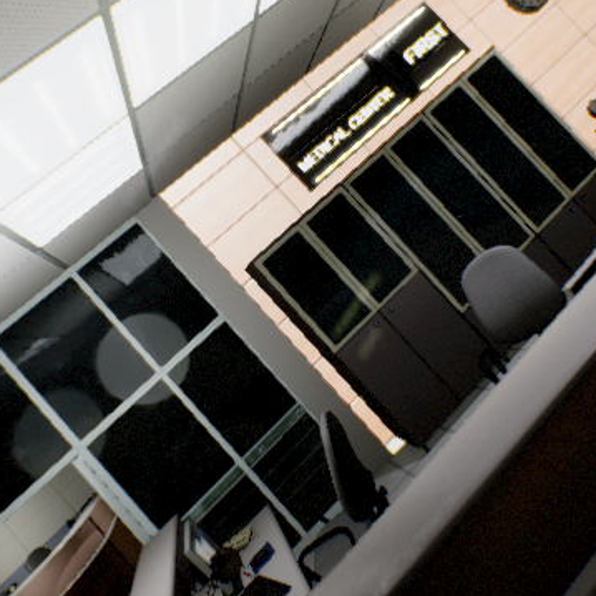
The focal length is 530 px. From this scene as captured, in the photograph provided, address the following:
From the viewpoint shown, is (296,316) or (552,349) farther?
(296,316)

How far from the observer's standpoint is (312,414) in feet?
16.7

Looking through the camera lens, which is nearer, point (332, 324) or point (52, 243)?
point (52, 243)

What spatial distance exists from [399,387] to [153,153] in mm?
2810

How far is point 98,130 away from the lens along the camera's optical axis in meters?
2.87

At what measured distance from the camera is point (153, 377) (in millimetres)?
4834

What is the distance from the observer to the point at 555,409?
5.46ft

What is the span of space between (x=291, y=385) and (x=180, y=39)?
10.7 feet

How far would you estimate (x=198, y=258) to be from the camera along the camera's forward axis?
195 inches

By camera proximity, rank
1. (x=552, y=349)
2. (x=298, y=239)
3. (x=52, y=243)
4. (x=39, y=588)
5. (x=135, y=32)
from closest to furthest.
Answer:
(x=552, y=349) < (x=135, y=32) < (x=52, y=243) < (x=298, y=239) < (x=39, y=588)

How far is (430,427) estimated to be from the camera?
474 cm

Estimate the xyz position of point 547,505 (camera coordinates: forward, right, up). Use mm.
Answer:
(1712, 741, -611)

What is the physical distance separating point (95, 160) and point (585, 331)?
9.04ft

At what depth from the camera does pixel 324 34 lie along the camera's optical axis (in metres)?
4.56

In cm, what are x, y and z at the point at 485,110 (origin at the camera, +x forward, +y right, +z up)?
(511, 181, 184)

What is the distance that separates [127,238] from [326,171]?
6.73 feet

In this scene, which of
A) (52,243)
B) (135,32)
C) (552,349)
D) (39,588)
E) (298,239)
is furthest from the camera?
(39,588)

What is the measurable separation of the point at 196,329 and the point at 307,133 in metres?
2.24

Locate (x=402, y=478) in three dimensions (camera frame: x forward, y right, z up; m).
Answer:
(4.72, 0.87, -1.50)

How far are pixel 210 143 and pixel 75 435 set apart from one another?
2.85 metres

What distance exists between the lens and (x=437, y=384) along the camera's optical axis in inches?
188

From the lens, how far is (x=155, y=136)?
3.59m

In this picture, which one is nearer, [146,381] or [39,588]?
[146,381]
